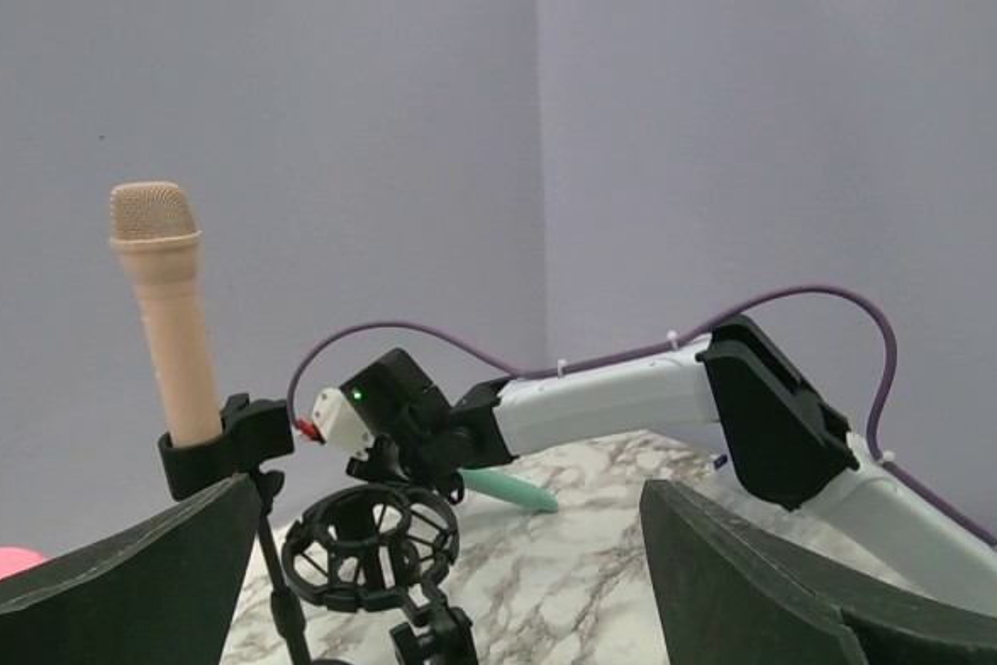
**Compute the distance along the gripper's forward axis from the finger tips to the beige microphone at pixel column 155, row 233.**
24.1 cm

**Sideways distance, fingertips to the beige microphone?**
18.0 cm left

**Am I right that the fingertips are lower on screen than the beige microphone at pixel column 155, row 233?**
yes

